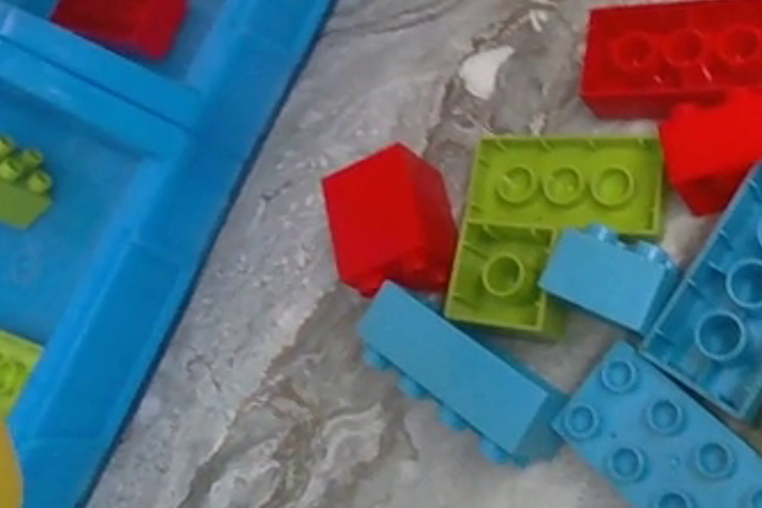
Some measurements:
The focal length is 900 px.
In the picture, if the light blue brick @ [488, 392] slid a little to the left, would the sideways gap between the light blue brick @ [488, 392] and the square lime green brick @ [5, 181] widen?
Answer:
No
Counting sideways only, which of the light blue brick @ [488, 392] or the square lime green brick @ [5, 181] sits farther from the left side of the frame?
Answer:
The light blue brick
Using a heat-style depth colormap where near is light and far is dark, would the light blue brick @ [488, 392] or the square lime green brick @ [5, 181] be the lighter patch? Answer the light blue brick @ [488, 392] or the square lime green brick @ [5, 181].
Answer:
The light blue brick
